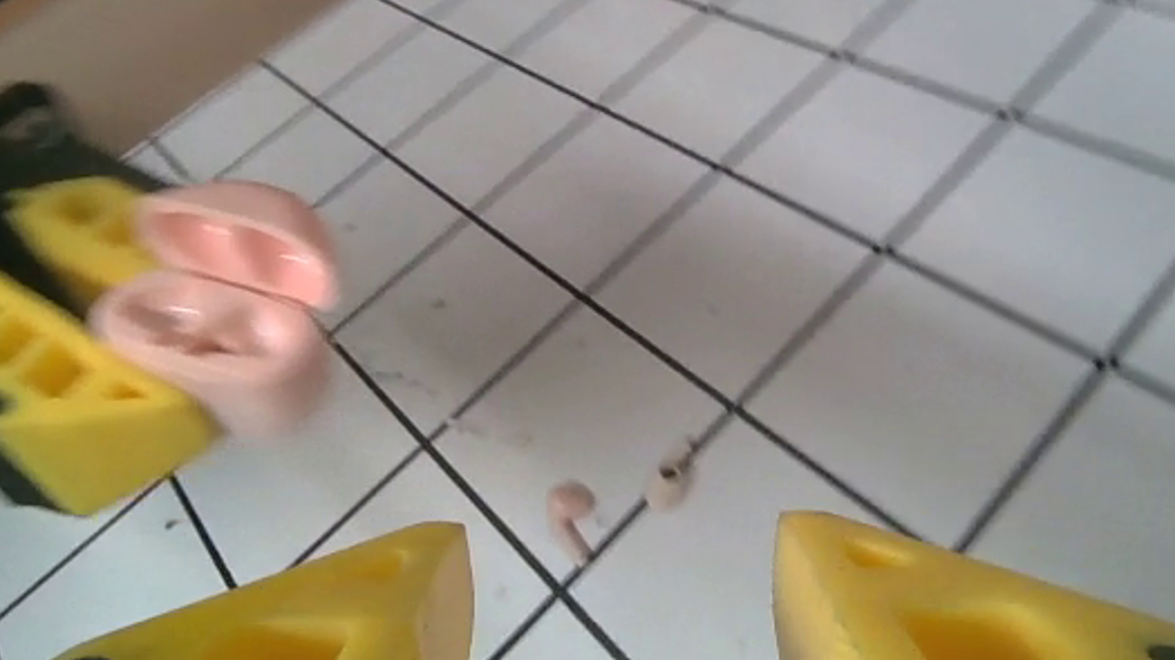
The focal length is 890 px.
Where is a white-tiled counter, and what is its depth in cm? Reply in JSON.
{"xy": [1138, 27], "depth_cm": 43.4}
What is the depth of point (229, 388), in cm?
16.8
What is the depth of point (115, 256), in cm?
19.3
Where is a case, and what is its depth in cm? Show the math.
Pixel: (224, 327)
Edge pixels: (188, 392), (278, 190)
Size in the image = sqrt((278 - 188)^2 + (392 - 190)^2) = 221 px
Actual size ≈ 4.3 cm
Depth = focal length * actual size / size in the image = 890 * 4.3 / 221 = 17.3 cm
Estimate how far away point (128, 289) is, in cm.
18.1
